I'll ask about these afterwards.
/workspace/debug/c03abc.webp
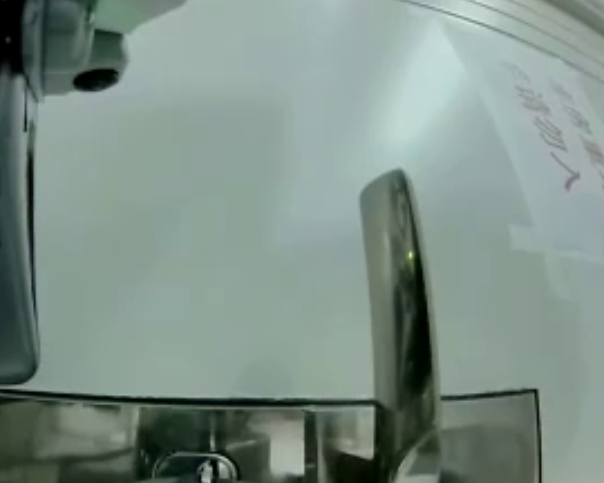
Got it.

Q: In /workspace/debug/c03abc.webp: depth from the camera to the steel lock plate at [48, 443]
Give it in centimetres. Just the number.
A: 11.3
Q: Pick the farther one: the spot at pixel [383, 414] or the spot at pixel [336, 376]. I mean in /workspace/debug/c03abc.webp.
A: spot at pixel [336, 376]
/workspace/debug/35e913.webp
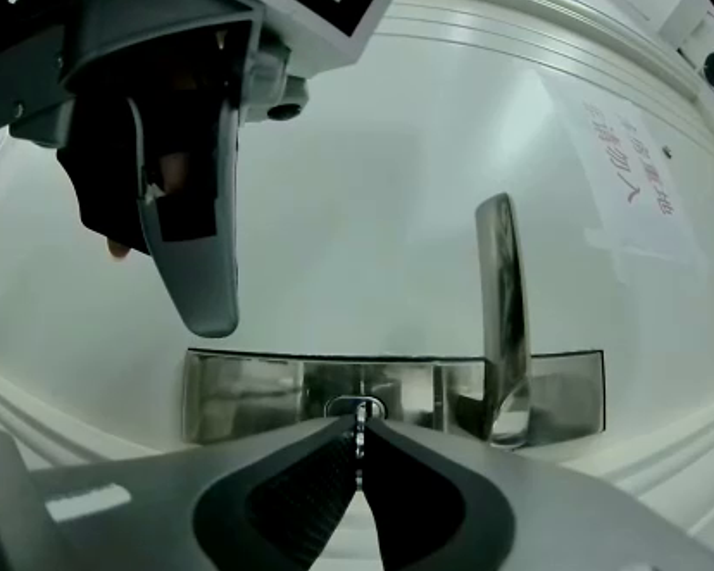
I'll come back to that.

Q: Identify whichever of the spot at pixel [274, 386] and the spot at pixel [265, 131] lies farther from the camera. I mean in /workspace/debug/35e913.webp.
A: spot at pixel [265, 131]
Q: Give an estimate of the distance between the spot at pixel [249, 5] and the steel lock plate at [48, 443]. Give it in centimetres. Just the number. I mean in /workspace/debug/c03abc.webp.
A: 38.8
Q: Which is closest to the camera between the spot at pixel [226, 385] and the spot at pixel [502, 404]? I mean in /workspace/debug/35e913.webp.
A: spot at pixel [502, 404]
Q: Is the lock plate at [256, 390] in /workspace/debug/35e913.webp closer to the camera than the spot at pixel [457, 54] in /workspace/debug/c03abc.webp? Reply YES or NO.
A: YES.
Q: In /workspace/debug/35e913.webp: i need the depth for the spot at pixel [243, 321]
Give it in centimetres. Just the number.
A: 18.7
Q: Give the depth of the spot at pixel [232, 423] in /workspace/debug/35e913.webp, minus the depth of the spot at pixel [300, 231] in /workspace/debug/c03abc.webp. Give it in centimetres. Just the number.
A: -4.6
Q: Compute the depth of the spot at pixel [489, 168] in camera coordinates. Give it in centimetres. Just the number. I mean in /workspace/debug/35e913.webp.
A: 21.7
